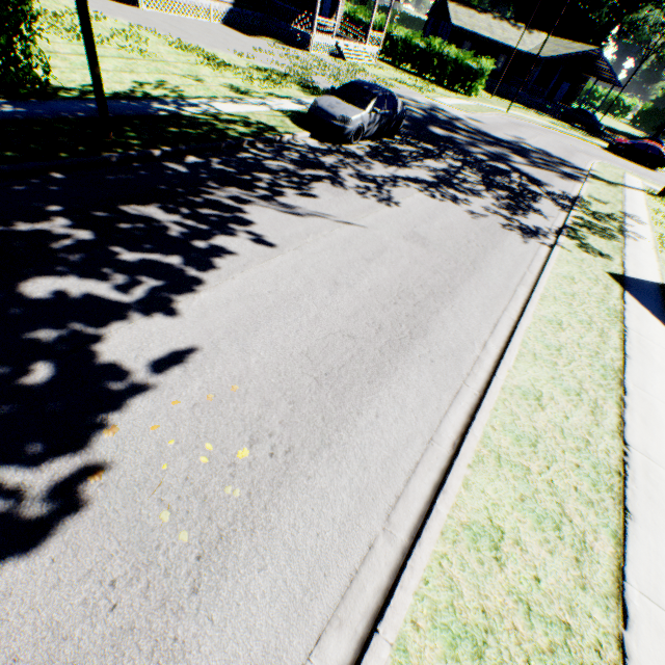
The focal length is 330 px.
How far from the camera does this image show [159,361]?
166 inches

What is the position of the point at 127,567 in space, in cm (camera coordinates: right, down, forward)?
(-174, 200, 282)

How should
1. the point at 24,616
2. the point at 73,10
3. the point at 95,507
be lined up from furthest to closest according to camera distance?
1. the point at 73,10
2. the point at 95,507
3. the point at 24,616

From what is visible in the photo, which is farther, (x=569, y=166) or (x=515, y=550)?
(x=569, y=166)

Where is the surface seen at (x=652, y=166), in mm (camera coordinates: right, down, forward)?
(28543, -14805, 29703)

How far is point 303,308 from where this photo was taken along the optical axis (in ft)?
18.4

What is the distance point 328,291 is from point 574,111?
49.2 meters

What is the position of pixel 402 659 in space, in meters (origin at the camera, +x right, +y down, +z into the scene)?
(0.59, 2.74, 2.79)

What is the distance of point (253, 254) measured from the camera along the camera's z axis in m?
6.26

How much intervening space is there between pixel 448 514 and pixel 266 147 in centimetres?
1055

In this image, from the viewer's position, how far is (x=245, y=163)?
893 centimetres

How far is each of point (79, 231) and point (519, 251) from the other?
10414 millimetres

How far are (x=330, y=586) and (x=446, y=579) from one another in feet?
3.79

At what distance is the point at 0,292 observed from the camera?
4312 millimetres

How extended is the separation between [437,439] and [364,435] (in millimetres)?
1070

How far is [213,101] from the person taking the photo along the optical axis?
37.6ft

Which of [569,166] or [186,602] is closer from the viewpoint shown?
[186,602]

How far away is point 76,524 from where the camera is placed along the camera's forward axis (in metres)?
2.93

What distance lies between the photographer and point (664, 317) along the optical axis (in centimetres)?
882

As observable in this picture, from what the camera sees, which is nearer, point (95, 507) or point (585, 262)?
point (95, 507)

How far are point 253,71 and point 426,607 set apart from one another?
2087 cm

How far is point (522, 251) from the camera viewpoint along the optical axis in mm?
9648

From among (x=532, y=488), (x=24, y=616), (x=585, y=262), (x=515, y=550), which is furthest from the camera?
(x=585, y=262)
